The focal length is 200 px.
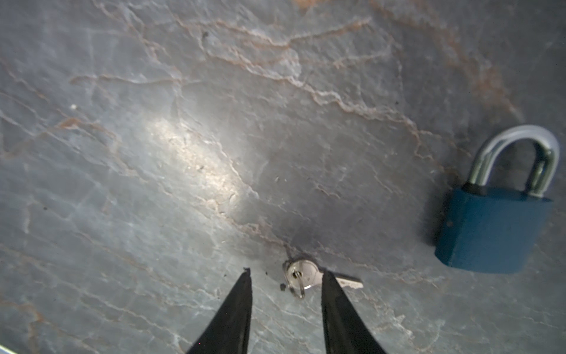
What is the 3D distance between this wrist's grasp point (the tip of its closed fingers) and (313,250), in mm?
22

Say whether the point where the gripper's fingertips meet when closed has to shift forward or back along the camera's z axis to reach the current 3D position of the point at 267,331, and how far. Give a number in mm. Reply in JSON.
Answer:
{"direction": "forward", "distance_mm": 28}

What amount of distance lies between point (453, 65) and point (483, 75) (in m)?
0.014

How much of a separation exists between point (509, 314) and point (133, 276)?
220mm

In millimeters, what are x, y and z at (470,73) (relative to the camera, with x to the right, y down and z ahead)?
(75, -37, 81)

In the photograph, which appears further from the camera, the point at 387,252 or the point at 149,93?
the point at 387,252

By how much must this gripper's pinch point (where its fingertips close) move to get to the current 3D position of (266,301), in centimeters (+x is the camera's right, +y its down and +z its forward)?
(-1.0, 2.1, 2.1)

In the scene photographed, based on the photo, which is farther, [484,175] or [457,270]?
[457,270]

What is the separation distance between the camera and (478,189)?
85 millimetres

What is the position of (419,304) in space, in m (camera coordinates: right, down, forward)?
(0.078, 0.073, 0.116)

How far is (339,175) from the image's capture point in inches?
3.69

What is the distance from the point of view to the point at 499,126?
87 mm

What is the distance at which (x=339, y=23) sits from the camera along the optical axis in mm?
76

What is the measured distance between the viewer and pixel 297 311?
11.8 centimetres

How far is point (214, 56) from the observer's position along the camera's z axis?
80 mm

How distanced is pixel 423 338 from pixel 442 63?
14.7 centimetres

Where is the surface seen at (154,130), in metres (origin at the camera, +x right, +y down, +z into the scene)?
(-0.059, -0.017, 0.088)

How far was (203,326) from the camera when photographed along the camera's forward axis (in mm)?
122

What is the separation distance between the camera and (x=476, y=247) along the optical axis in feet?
0.292

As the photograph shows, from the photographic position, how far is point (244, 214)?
0.100 m

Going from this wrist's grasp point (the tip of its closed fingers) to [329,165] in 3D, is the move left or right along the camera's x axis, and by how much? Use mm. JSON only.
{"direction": "right", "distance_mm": 21}

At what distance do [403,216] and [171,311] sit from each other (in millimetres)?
141

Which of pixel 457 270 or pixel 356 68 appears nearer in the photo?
pixel 356 68

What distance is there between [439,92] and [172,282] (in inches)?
6.29

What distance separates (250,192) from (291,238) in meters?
0.031
